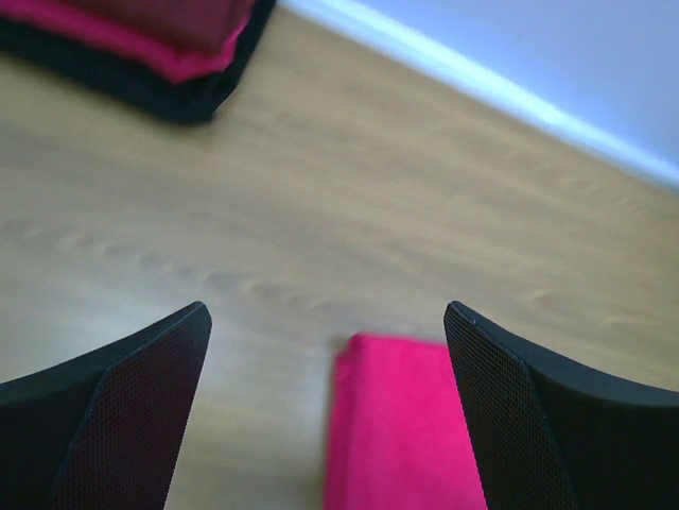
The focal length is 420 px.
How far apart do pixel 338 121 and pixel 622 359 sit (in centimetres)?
40.9

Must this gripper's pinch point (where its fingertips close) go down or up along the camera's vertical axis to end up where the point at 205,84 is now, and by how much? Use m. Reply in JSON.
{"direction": "up", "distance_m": 0.155}

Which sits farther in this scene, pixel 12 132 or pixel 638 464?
pixel 12 132

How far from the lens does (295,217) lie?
1.220 feet

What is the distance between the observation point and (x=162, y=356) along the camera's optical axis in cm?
11.0

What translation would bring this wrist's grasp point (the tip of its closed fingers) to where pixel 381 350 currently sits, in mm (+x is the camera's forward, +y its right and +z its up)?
(186, 37, -56)

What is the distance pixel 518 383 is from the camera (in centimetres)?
8.8

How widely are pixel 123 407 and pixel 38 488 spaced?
0.024 m

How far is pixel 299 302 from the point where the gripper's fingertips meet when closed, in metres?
0.206

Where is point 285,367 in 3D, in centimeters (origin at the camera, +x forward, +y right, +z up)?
(33.3, -4.5, -8.5)

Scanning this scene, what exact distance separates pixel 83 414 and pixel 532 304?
442 mm

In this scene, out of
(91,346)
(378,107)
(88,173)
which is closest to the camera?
(91,346)

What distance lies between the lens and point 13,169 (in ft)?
0.995

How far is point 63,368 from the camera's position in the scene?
0.287ft

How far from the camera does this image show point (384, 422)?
32.6cm

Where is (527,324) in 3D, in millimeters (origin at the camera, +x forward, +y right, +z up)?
(431, 193, -66)

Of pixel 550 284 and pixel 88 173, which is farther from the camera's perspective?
pixel 550 284

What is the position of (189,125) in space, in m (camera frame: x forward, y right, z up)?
(0.361, -0.134, 0.118)

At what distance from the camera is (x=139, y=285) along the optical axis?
12.28 inches

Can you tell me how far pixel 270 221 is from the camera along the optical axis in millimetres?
362

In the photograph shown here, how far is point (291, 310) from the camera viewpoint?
34.7 centimetres

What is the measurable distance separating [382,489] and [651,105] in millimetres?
556

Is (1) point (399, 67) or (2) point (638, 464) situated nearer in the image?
(2) point (638, 464)

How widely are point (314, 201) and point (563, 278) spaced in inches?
11.74

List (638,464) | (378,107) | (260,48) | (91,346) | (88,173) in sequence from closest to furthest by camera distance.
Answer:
1. (638,464)
2. (91,346)
3. (88,173)
4. (260,48)
5. (378,107)

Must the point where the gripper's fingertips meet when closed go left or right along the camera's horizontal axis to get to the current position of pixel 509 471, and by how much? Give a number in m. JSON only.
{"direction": "right", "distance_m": 0.044}

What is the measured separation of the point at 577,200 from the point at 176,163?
46.2cm
